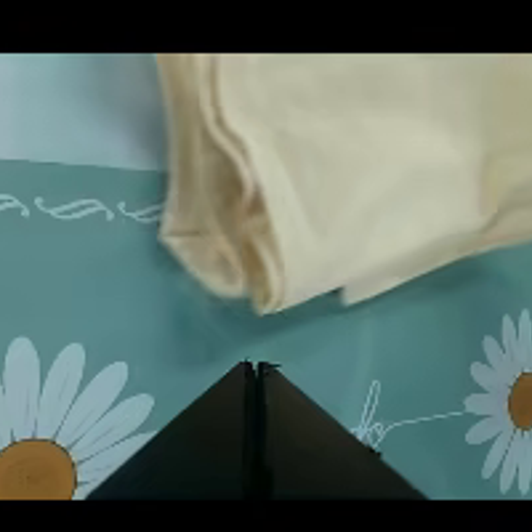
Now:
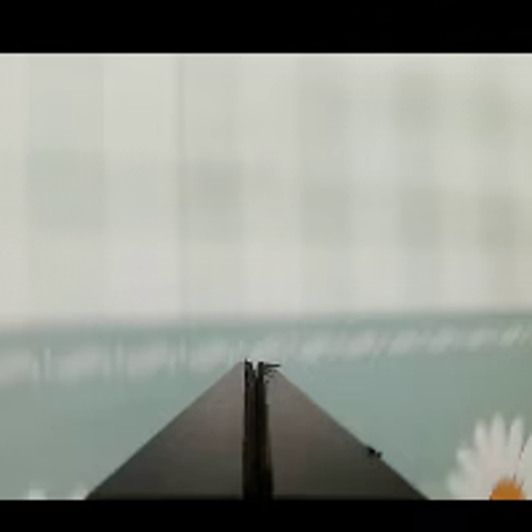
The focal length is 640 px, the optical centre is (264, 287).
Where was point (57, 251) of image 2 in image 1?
[52, 81]
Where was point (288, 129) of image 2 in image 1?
out of view
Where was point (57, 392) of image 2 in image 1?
[49, 249]
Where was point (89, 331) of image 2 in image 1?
[88, 181]
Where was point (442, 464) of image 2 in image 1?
[462, 363]
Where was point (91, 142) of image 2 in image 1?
out of view
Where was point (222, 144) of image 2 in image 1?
out of view
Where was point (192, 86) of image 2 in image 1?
out of view
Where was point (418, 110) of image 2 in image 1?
out of view
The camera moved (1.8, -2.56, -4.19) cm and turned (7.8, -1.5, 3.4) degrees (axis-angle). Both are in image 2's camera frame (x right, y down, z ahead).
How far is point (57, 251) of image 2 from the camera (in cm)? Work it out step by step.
Match in image 1: (52, 81)
Lens distortion: small
Corrected for the turn = (52, 81) rotated by (-7.8, 1.5, -3.4) degrees = (68, 187)
Shift in y = 187 - 251 = -64 px
Pixels from centre = 187 - 287 = -100 px
Depth = (focal length * move down - pixels from centre * move ahead) / shift = (640 * (-2.56) - (-100) * (-4.19)) / (-64) = (-1638.4 - 419) / (-64) = -2057.4 / (-64) = 32.1 cm
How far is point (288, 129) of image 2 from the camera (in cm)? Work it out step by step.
Match in image 1: out of view, so can't triangulate
Depth by eye: about 38.9 cm
